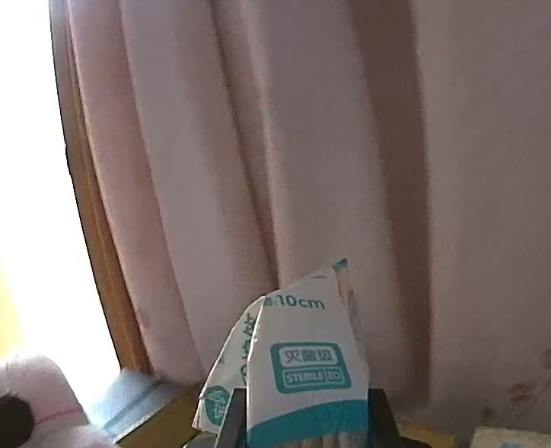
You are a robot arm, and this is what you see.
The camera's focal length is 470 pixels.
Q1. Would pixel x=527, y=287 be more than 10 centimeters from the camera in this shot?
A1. yes

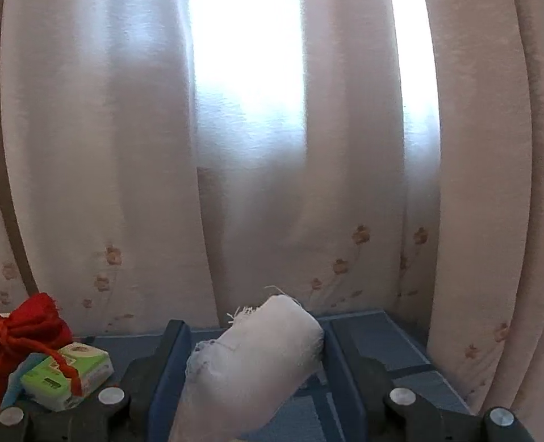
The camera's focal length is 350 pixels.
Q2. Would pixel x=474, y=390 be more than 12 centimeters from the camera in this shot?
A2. yes

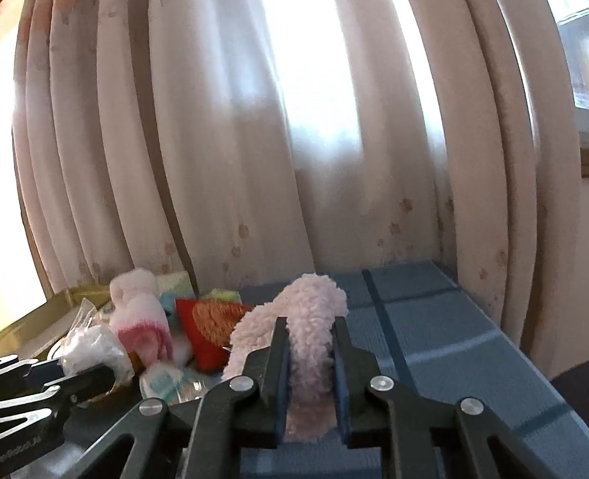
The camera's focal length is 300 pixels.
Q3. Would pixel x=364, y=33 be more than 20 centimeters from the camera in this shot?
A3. yes

